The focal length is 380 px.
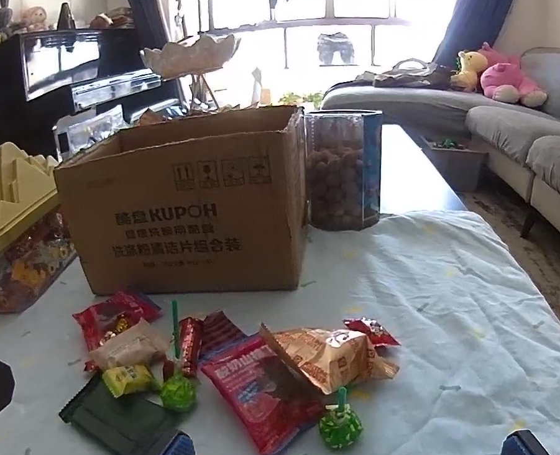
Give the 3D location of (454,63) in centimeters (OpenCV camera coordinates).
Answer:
(114.9, -124.2, 237.7)

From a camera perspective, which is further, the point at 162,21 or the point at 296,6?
the point at 296,6

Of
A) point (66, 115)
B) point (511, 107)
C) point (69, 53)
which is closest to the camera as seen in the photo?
point (66, 115)

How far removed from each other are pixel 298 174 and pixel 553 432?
302 mm

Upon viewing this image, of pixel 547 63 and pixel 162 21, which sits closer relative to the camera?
pixel 547 63

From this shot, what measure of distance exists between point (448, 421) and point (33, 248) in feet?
1.591

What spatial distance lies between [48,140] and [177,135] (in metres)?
1.562

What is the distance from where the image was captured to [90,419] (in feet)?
0.740

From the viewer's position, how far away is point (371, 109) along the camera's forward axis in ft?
6.119

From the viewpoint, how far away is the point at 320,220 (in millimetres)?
464

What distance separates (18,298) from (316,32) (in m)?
4.290

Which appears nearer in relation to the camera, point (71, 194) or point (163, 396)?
point (163, 396)

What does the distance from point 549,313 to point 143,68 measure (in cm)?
304.6

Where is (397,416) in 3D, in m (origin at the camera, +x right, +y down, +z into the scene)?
(0.073, 0.117, 0.211)

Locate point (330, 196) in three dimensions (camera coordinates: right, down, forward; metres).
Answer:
(0.058, -0.037, 0.448)

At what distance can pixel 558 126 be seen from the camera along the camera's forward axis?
129.7 centimetres

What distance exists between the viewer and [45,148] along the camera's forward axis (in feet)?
5.276

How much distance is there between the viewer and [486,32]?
2.265 m

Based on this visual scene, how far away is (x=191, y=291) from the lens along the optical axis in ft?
1.212

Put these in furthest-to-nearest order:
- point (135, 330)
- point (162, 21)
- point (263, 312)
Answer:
point (162, 21), point (263, 312), point (135, 330)

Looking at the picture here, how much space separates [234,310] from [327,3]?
14.114 ft

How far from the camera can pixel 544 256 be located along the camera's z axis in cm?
109.5

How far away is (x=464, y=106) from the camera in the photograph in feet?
5.704
